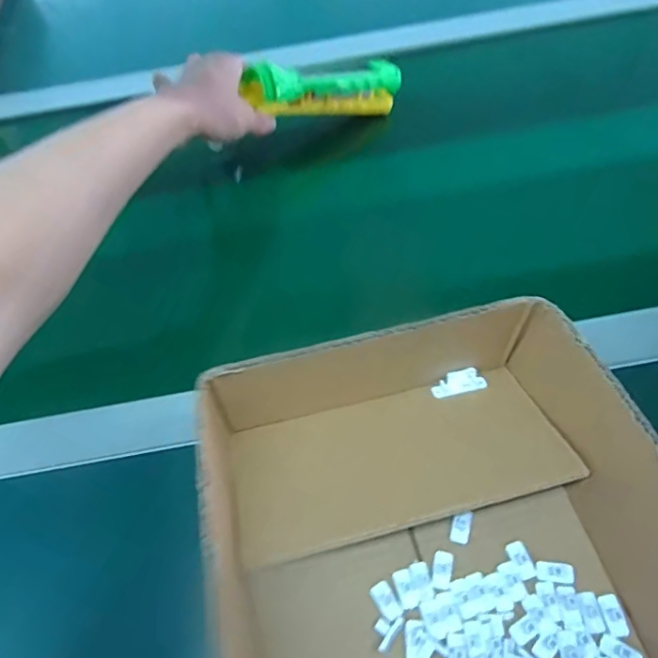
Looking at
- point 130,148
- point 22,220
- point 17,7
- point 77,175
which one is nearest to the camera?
point 22,220

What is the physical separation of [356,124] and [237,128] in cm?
18.4

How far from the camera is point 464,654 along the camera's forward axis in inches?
11.03

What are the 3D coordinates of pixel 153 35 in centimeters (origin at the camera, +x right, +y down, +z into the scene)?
(-31.1, -52.1, 92.9)

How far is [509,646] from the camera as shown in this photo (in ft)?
0.918

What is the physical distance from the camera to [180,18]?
92.4cm

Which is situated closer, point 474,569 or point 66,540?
point 474,569

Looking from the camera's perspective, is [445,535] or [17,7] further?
[17,7]

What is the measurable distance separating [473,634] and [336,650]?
0.247 ft

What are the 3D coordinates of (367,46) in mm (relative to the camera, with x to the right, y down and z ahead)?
(46, -344, 638)

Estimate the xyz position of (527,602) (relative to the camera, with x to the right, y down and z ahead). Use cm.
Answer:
(11.1, 15.2, 29.2)

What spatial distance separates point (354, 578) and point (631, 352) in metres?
0.248

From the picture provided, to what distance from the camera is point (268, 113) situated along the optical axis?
0.507 meters

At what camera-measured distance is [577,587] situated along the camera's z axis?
29.3 centimetres

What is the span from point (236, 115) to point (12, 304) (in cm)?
26.7

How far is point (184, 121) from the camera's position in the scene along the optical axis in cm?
37.4

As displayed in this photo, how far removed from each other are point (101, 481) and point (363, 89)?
1.450 ft

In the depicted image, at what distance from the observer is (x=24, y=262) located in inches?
10.26

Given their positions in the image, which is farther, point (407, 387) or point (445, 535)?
point (407, 387)

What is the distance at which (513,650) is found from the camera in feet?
0.913

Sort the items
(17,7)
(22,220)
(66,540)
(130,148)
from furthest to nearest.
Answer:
1. (17,7)
2. (66,540)
3. (130,148)
4. (22,220)

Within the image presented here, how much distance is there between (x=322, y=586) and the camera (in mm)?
300

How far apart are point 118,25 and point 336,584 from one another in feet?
3.284
